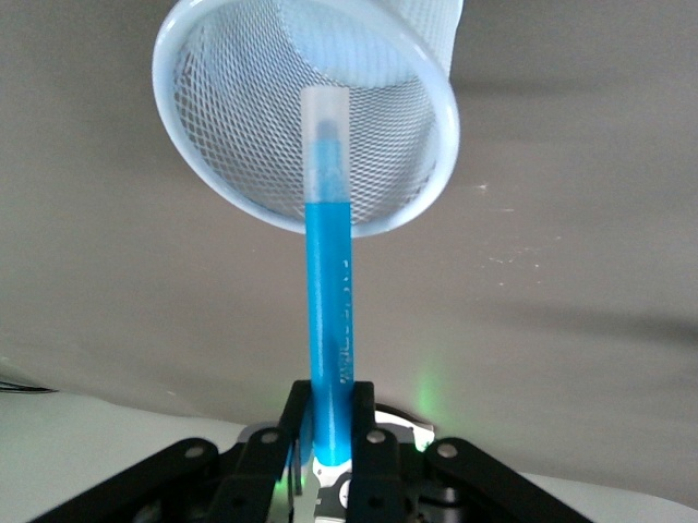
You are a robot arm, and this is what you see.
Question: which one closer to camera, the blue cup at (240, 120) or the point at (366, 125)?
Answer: The blue cup at (240, 120)

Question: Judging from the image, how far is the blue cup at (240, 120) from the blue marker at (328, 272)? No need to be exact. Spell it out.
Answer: Sixty-seven millimetres

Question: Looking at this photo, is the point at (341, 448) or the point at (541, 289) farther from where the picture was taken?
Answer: The point at (541, 289)

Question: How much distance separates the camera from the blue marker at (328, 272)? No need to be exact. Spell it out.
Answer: One hundred thirty-five millimetres

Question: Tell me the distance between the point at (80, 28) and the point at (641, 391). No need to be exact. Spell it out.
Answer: Five hundred forty-seven millimetres

